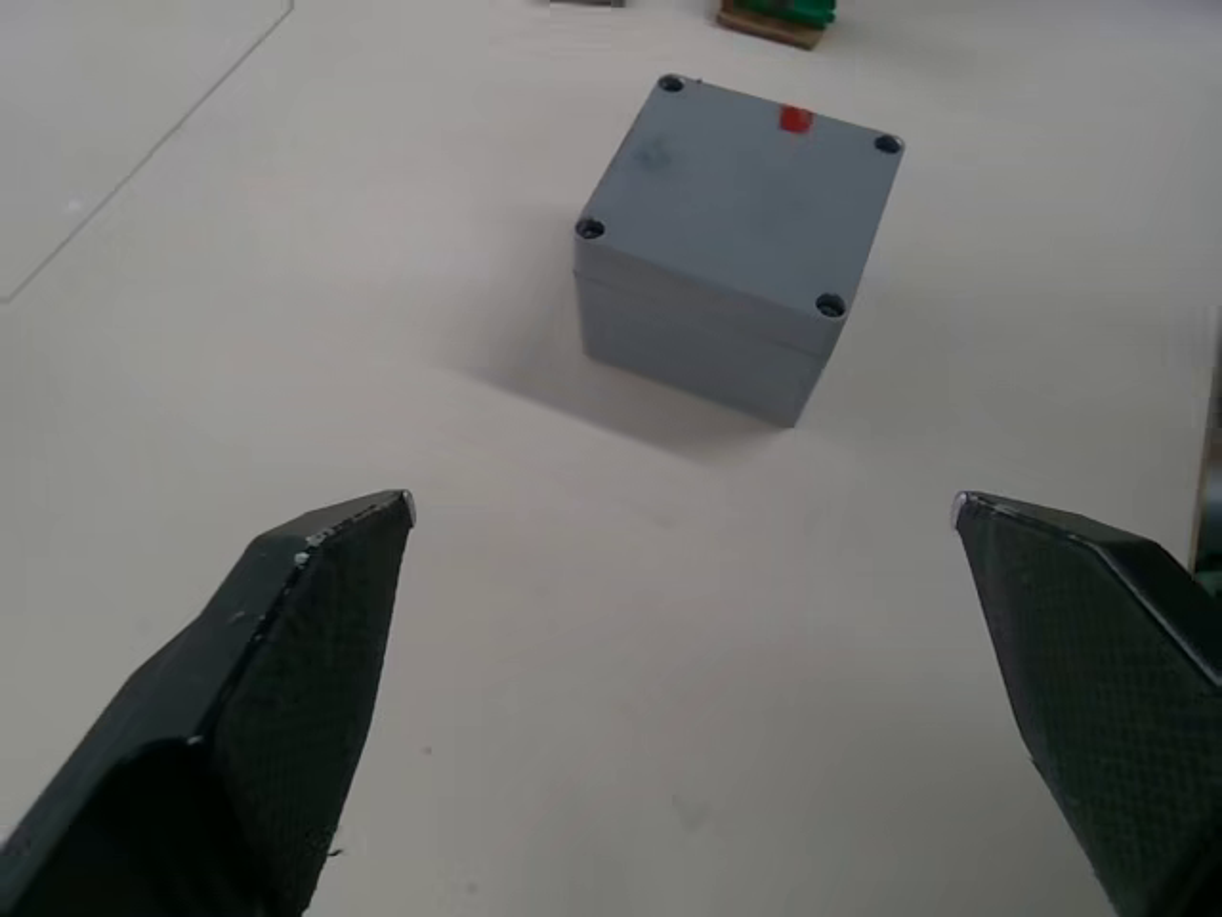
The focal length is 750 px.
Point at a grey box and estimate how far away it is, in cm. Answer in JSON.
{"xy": [695, 352], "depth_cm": 22.3}
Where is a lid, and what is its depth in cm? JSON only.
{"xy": [736, 201], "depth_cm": 20.4}
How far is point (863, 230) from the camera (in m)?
0.201
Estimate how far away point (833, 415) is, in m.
0.240
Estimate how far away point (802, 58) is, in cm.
31.7
